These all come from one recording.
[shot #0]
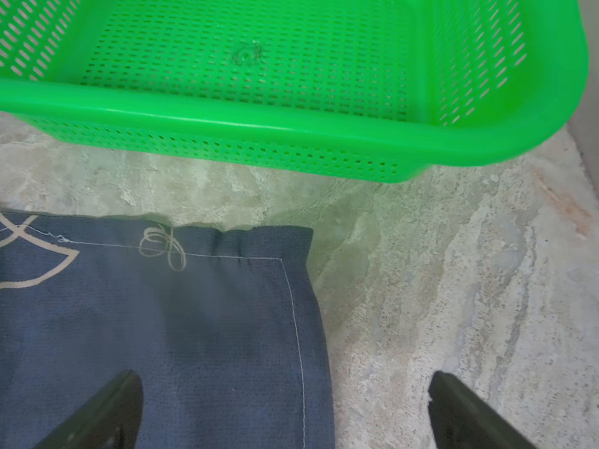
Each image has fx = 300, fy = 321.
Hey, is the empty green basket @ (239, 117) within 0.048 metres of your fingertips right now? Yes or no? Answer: no
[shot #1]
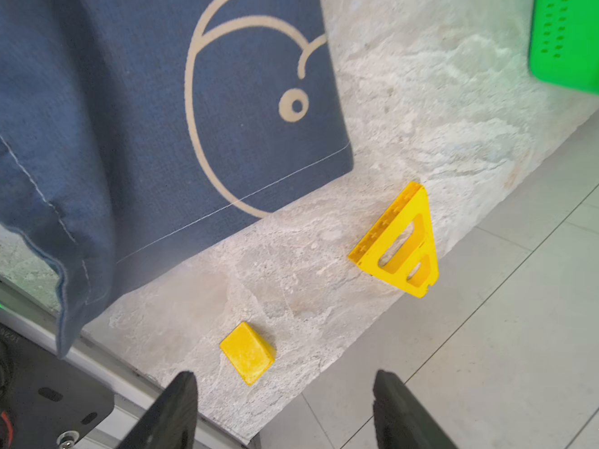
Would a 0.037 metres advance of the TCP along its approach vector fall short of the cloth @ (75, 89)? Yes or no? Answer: yes
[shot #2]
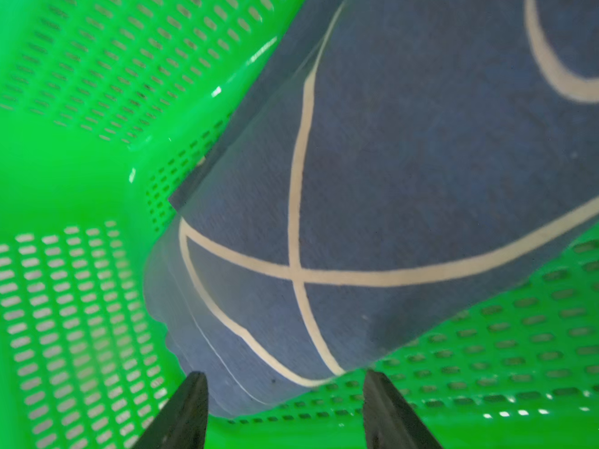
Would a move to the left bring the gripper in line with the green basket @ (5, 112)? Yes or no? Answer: yes
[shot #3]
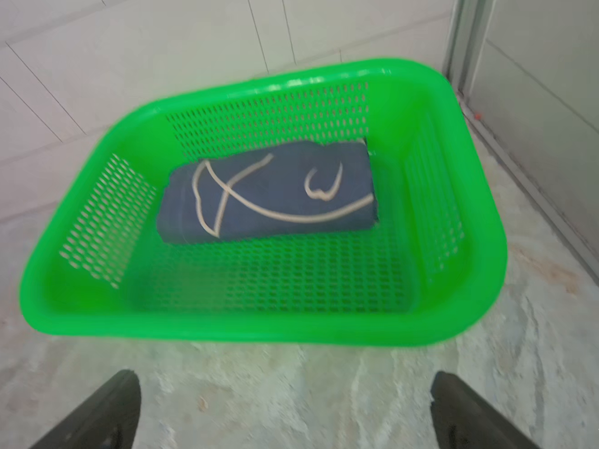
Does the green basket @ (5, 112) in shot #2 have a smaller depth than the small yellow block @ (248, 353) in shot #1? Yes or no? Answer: yes
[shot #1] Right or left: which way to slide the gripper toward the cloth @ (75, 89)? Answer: left
